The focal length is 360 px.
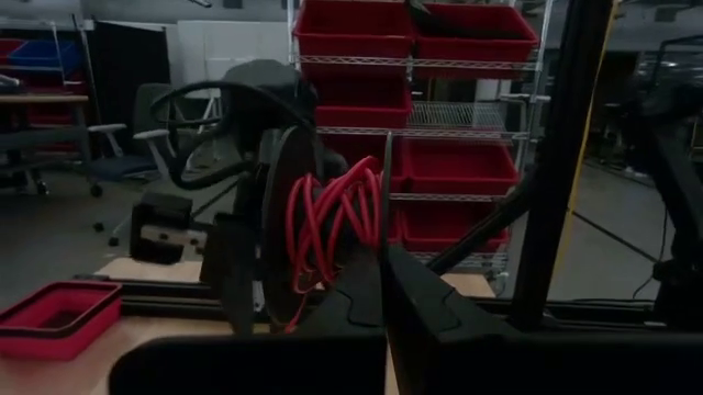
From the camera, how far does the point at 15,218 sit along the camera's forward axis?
9.526 ft

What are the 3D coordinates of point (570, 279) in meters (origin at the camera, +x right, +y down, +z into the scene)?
(1.393, 0.506, 2.264)

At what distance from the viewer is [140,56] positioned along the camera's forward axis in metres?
3.607

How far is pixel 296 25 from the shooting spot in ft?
5.458

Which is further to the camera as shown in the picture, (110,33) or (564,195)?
(110,33)

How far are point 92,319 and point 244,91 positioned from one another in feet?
1.369

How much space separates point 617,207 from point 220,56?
4560mm

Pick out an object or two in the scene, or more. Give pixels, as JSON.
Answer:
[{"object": "small coil", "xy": [331, 221]}]

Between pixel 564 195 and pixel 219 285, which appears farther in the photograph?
pixel 564 195

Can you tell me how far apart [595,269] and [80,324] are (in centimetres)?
280.6

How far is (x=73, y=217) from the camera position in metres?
2.985

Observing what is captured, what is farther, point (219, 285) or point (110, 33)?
point (110, 33)

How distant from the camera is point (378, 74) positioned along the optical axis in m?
1.735

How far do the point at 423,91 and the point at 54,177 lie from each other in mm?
4336

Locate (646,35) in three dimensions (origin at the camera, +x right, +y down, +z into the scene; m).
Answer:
(3.263, -1.841, 3.920)

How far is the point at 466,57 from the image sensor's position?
5.250 feet

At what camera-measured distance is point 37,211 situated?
121.56 inches

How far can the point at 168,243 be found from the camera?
0.794 feet
